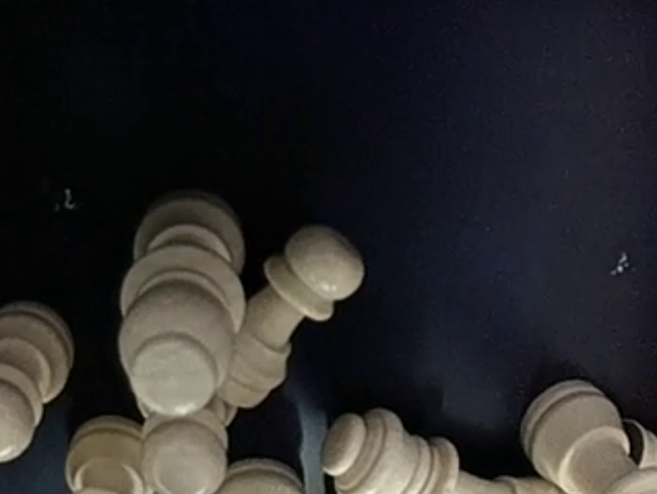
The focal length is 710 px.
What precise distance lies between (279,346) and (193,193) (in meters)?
0.025

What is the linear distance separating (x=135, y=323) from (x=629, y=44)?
0.286 ft

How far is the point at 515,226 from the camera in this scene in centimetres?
11.2

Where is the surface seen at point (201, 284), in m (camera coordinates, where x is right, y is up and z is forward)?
(-0.014, -0.004, 0.077)

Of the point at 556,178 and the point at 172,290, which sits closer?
the point at 172,290

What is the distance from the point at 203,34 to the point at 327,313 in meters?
0.043

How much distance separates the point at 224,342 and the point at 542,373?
71 millimetres

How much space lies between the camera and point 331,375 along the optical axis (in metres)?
0.115

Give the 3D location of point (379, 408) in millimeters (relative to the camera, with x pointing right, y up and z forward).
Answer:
(9, -27, 118)

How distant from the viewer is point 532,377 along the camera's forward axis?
0.121 metres

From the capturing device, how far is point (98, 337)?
107mm

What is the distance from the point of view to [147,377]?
66mm

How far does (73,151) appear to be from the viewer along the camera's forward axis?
9.8 centimetres

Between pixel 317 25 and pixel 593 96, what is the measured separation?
0.151 feet

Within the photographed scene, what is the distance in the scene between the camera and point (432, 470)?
0.360ft

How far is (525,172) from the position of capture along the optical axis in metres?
0.109

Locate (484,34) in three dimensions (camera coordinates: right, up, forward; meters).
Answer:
(0.024, 0.032, 0.102)

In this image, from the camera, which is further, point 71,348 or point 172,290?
point 71,348

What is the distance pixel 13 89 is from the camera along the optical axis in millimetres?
94

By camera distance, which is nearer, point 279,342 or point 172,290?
point 172,290

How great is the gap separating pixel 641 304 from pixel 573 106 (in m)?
0.039
